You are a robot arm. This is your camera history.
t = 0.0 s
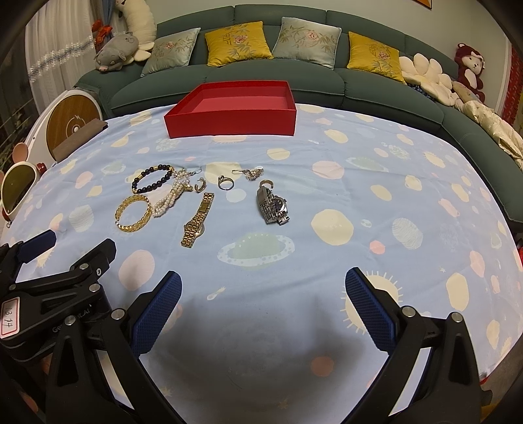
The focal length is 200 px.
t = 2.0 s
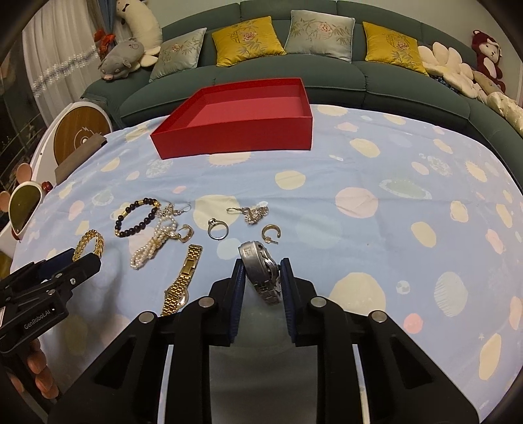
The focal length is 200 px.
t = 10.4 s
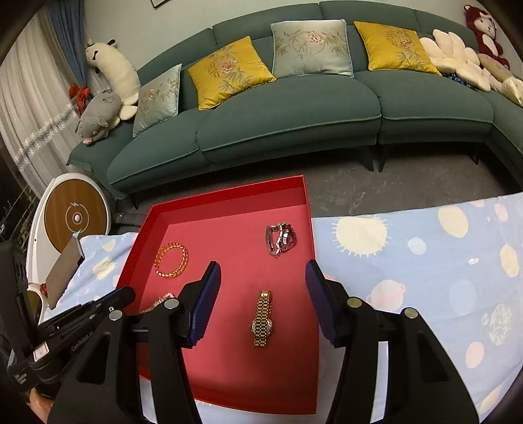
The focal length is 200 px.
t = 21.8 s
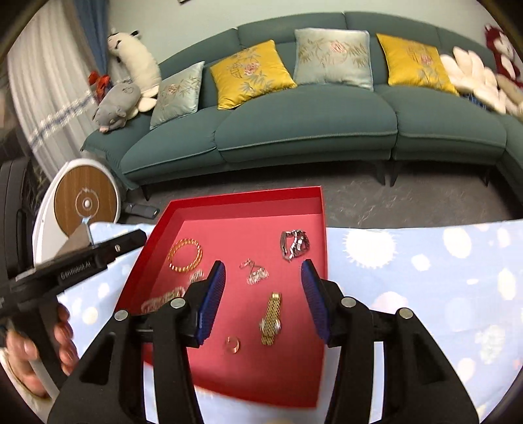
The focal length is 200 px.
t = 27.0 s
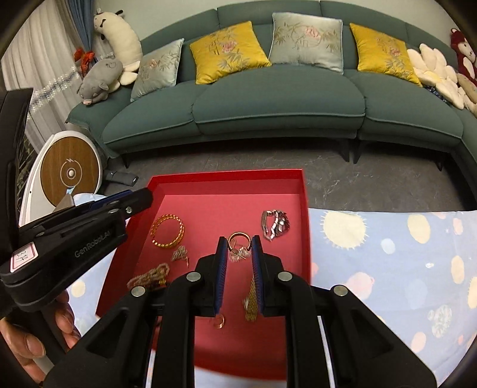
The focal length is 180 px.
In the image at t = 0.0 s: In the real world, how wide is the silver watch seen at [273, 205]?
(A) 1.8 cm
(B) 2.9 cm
(B) 2.9 cm

